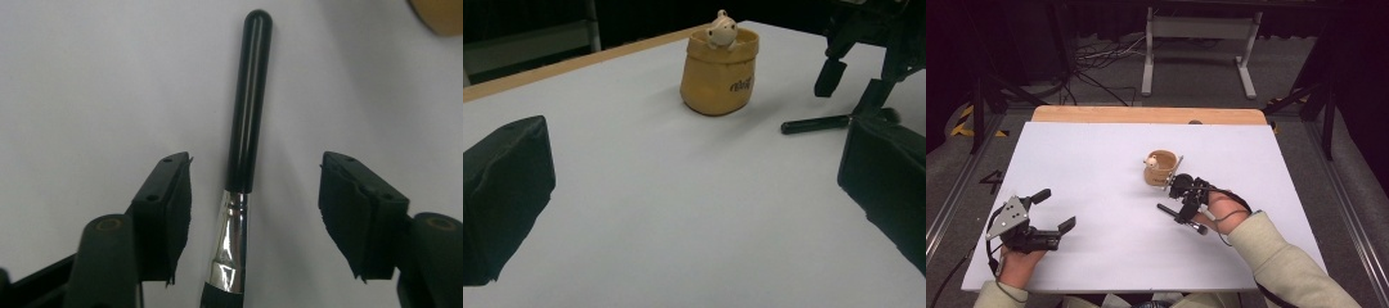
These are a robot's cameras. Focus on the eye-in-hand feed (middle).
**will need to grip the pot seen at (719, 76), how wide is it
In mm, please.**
76 millimeters

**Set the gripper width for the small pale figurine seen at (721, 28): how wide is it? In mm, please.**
27 millimeters

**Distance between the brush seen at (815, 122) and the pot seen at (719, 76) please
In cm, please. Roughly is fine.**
11 centimeters

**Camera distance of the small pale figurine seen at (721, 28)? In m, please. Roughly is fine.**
0.28 meters

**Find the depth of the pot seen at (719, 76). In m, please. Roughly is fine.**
0.31 meters

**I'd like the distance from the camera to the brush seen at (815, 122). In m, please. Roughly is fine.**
0.31 meters

